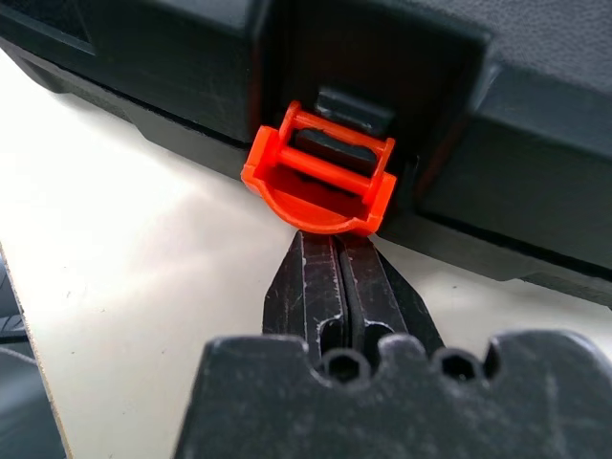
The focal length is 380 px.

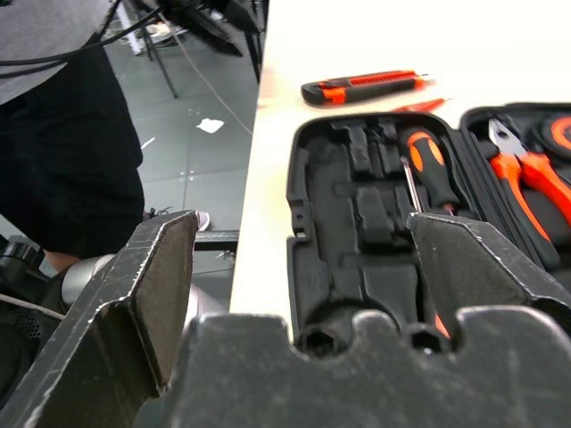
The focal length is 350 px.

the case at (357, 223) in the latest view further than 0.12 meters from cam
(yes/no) yes
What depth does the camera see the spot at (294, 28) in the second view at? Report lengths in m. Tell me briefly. Depth: 0.539 meters.
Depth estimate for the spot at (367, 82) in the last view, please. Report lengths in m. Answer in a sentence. The depth is 0.397 meters.
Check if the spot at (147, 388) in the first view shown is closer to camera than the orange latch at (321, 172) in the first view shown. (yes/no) no
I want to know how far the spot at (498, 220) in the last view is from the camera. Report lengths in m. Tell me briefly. Depth: 0.244 meters.
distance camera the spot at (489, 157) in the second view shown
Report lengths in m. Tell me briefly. Roughly 0.282 meters from the viewpoint.
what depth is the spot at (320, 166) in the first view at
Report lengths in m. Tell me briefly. 0.071 meters or so.
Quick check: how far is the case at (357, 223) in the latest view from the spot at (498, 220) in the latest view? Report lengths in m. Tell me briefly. 0.096 meters
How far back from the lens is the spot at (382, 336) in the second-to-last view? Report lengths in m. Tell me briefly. Depth: 0.062 meters.
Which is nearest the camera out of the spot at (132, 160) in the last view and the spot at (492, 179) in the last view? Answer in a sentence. The spot at (492, 179) in the last view is closest.
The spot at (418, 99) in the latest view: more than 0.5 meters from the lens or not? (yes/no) no
